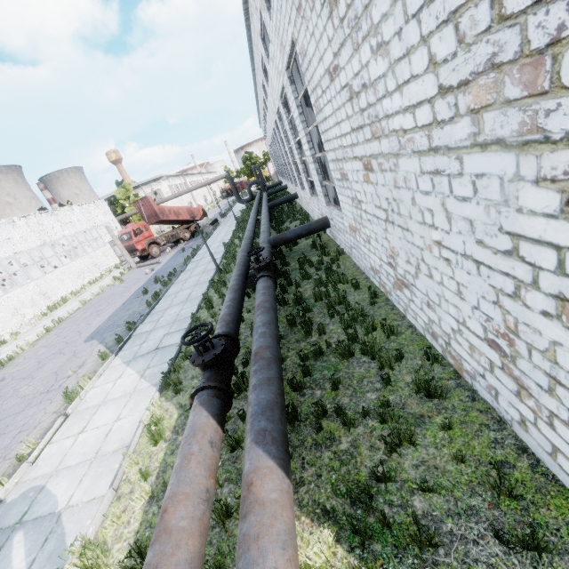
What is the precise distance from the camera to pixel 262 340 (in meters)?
5.57

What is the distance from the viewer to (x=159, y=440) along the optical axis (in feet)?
19.6

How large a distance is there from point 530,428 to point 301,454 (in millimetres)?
3084

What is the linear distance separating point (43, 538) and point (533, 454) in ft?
25.4

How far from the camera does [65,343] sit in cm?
1448

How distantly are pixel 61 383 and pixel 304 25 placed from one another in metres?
13.2

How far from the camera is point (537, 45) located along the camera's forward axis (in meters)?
1.82

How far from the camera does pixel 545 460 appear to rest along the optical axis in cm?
334

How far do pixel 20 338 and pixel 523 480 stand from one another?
26.1 m

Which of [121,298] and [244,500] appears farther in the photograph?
[121,298]

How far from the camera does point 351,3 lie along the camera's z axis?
3.93 meters

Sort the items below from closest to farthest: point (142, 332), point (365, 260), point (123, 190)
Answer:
point (365, 260) < point (142, 332) < point (123, 190)

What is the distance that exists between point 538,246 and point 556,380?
1.35m

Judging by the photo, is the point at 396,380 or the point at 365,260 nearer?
the point at 396,380

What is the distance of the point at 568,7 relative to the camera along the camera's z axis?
1594 millimetres

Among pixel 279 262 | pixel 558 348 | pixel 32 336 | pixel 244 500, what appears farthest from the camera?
pixel 32 336

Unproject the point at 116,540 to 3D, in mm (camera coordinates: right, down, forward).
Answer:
(-2607, 3976, 4426)

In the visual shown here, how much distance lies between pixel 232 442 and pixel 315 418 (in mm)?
1529

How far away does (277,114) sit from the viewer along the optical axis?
18641mm

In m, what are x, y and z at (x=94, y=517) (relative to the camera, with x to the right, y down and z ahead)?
(-3.17, 3.89, 4.75)

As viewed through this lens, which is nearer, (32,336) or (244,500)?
(244,500)

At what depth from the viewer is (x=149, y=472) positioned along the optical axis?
5.21 m

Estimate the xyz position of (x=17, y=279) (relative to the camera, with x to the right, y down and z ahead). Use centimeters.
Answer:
(-2772, -51, 2952)
